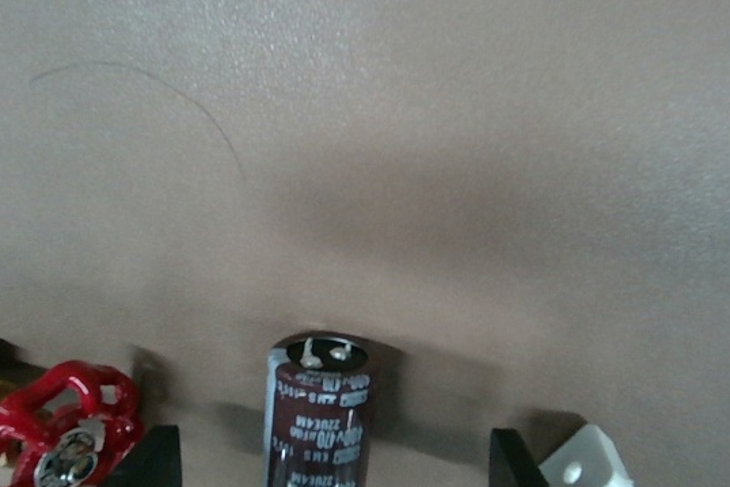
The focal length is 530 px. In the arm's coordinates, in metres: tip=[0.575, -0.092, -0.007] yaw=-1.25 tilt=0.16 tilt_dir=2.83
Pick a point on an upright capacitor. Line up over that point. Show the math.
Upright capacitor: at (318, 429)
Where the gripper would land: (335, 456)
Gap right in the picture ~ 0.002 m
Gap up in the picture ~ 0.027 m
Picture right, in the arm's axes = (cos(yaw), sin(yaw)) = (cos(-1.25), sin(-1.25)) = (0.315, -0.949)
Picture up, in the arm's axes = (-sin(yaw), cos(yaw)) = (0.949, 0.315)
Move = gap right * picture right + gap up * picture up = 0.002 * (0.315, -0.949) + 0.027 * (0.949, 0.315) = (0.026, 0.007) m
New position = tip + move = (0.575, -0.092) + (0.026, 0.007) = (0.601, -0.085) m
Length of the move = sqrt(0.026**2 + 0.007**2) = 0.027 m
Lined up to begin with (within 0.02 m)? 0.027 >= 0.02, so no
